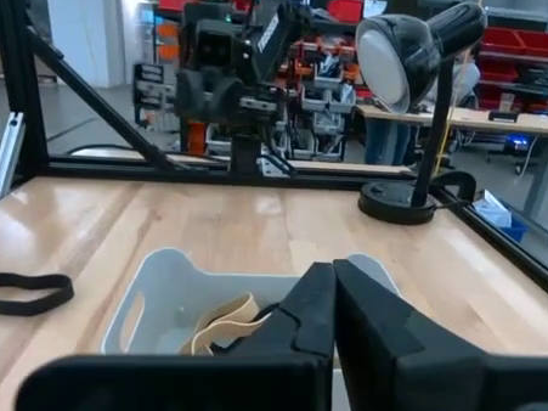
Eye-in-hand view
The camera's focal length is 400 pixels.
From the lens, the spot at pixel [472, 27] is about 46.6 cm away.
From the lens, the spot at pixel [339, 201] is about 67.2 cm away.
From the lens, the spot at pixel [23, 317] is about 35.4 cm away.
